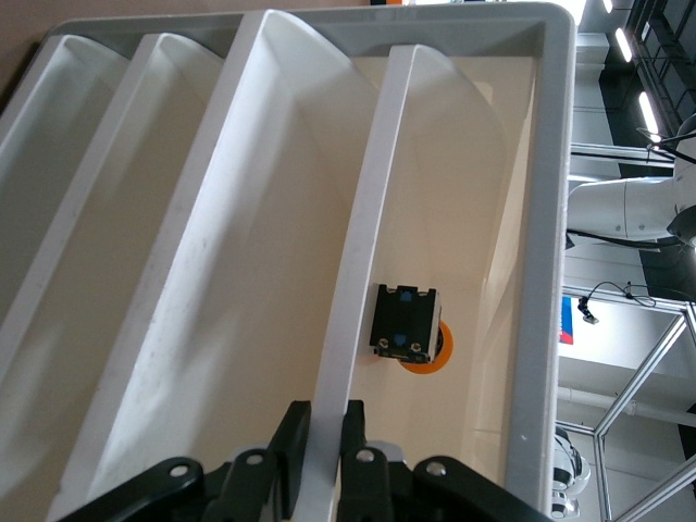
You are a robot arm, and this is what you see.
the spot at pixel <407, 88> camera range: 0.183 meters.
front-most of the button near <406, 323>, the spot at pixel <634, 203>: The button near <406, 323>.
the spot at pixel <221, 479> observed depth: 0.115 meters.
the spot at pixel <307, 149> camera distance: 0.244 meters.
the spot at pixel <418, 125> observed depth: 0.225 meters.
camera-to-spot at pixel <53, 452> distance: 0.191 meters.
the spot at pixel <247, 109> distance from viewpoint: 0.184 meters.
